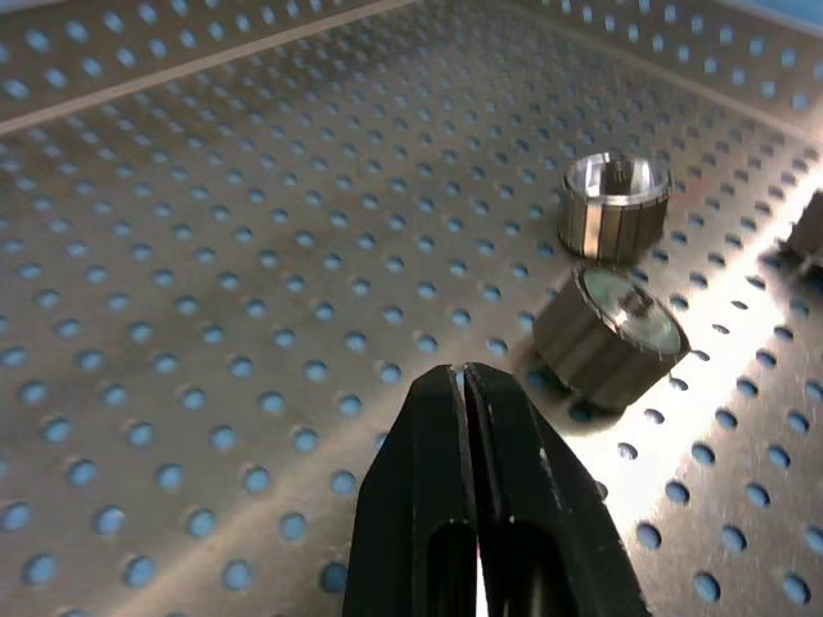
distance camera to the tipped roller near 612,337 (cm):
13
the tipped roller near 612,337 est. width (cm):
4
